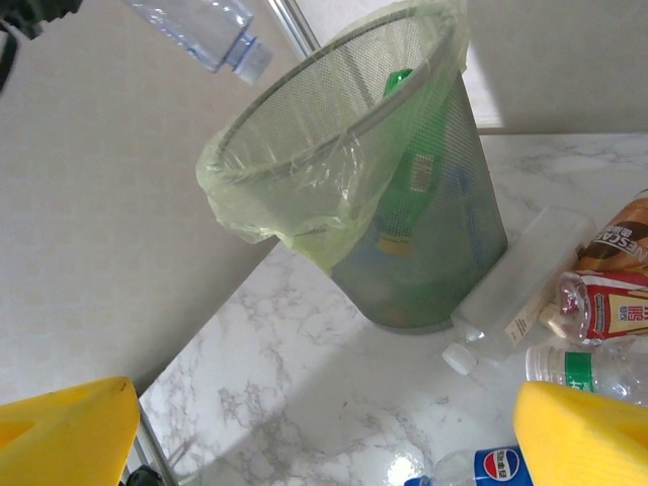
which way to nudge the arm for the printed label at pixel (577, 361), left or right
1: right
2: left
=> 1: right
Need depth of the printed label at pixel (577, 361) from the camera.
1: 32.3cm
2: 58.7cm
=> 1: 32.3cm
